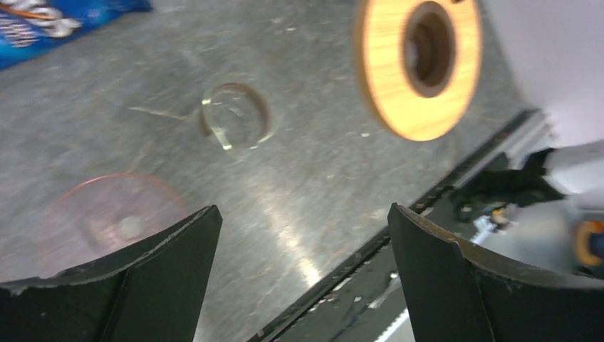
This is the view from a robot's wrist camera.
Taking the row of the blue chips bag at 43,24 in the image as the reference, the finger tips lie below it.
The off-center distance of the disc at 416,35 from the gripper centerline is 7.4 centimeters to the right.
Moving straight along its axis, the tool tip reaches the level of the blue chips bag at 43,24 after 23.7 centimeters.
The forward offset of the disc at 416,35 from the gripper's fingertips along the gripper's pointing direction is 11.7 centimeters.
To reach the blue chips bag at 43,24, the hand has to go left.
